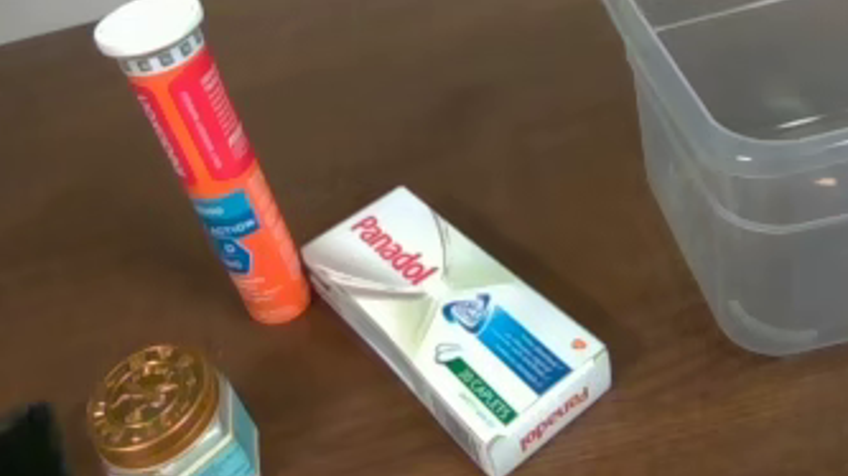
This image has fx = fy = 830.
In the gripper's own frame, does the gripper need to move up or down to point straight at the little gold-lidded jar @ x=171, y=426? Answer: down
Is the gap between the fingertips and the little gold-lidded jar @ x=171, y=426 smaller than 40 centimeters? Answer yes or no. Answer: yes
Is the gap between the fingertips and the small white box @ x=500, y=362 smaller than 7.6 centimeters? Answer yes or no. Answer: no
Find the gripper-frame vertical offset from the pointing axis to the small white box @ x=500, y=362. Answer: down 10.7 centimeters
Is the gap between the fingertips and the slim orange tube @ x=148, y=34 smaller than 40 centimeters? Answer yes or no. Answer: yes
